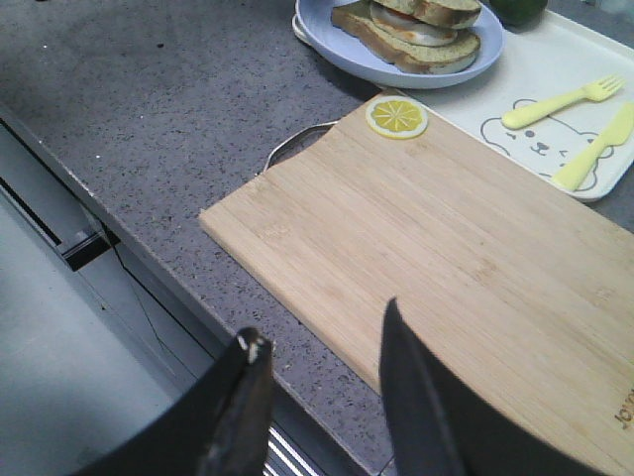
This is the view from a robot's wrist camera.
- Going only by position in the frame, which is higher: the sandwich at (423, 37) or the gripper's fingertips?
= the sandwich at (423, 37)
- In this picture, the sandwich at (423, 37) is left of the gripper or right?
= right
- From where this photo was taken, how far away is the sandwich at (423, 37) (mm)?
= 492
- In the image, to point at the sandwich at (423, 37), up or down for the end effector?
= up
